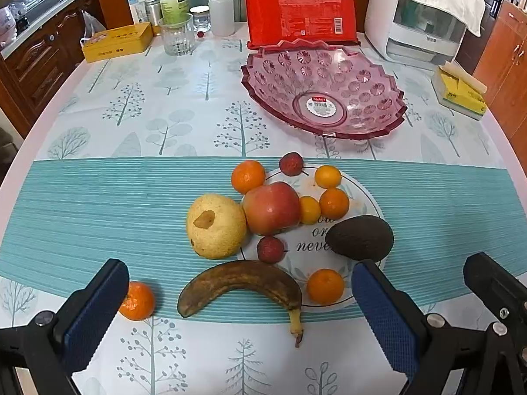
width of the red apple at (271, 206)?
The red apple at (271, 206): about 2.4in.
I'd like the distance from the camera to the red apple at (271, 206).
Somewhere near 11.2in.
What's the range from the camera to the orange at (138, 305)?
Roughly 9.8in from the viewpoint.
